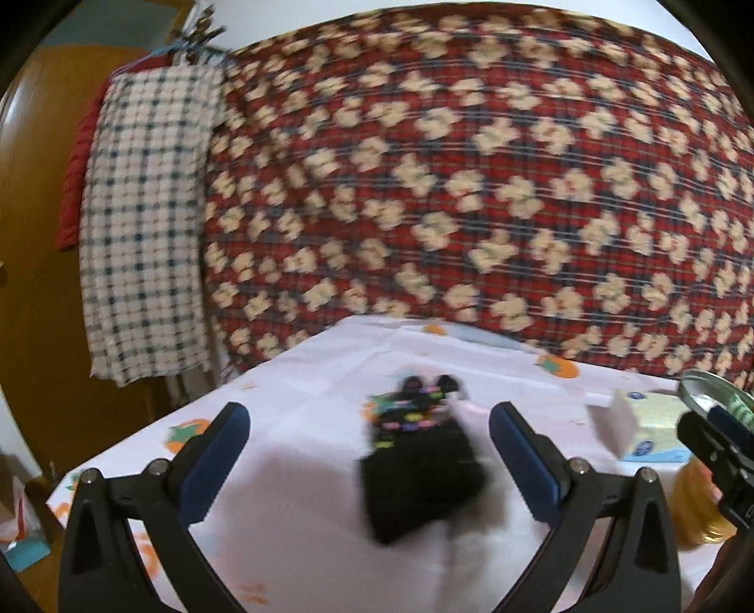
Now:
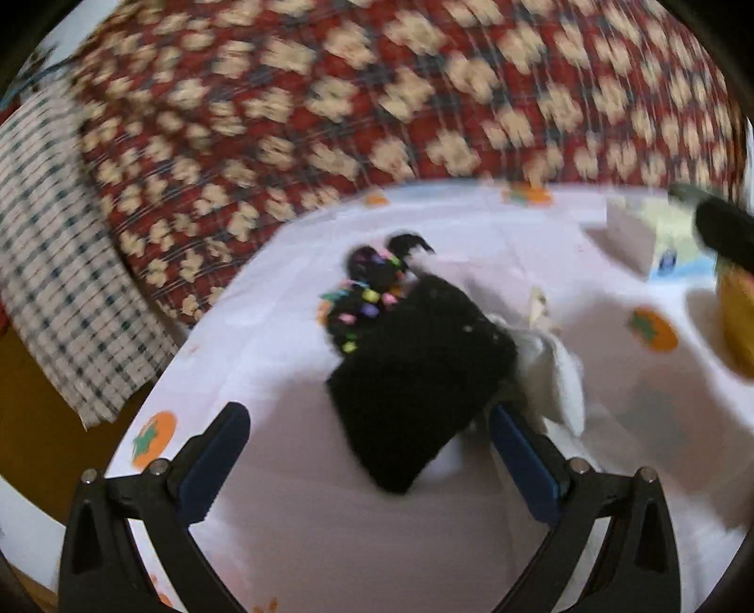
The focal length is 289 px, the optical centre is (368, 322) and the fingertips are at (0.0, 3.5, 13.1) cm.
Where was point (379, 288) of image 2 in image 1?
[418, 412]
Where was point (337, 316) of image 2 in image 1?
[385, 422]
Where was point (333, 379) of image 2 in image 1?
[364, 461]
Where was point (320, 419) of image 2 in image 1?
[346, 483]
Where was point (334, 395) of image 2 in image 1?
[362, 471]
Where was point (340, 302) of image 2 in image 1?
[391, 414]
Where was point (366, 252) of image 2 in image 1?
[416, 383]
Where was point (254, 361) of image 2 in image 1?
[302, 422]
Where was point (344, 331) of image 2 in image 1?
[382, 432]
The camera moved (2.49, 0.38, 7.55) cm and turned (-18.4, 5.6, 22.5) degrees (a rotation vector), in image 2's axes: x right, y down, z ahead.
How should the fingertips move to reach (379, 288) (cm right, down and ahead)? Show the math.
Same point in image 1: (418, 412)
Lens distortion: too large to triangulate
Depth by eye ≈ 18.2 cm
Right of the camera = (x - centre x) · depth / focal length = (379 - 368) · 18.2 / 289 = 0.7 cm
Down from the camera = (y - centre y) · depth / focal length = (288 - 322) · 18.2 / 289 = -2.1 cm
Offset = (right, down, depth) - fingertips = (0.7, -2.1, 18.2) - (0.0, 3.5, 13.1) = (0.7, -5.6, 5.1) cm
Between the fingers? no
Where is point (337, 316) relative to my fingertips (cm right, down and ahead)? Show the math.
Same point in image 1: (385, 422)
Lens distortion: small
Corrected for the turn = (385, 422) rotated by (18.4, -5.6, -22.5) degrees = (374, 320)
Parallax in x = 374 - 337 = 37 px
Pixels from centre = 374 - 368 = 6 px
Depth = (focal length · move right - pixels from centre · move ahead) / parallax = (289 · 2.49 - 6 · 7.55) / 37 = (719.61 - 45.3) / 37 = 674.31 / 37 = 18.2 cm
Right of the camera = (x - centre x) · depth / focal length = (337 - 368) · 18.2 / 289 = -2.0 cm
Down from the camera = (y - centre y) · depth / focal length = (316 - 322) · 18.2 / 289 = -0.4 cm
Offset = (right, down, depth) - fingertips = (-2.0, -0.4, 18.2) - (0.0, 3.5, 13.1) = (-2.0, -3.9, 5.1) cm
Between the fingers? no
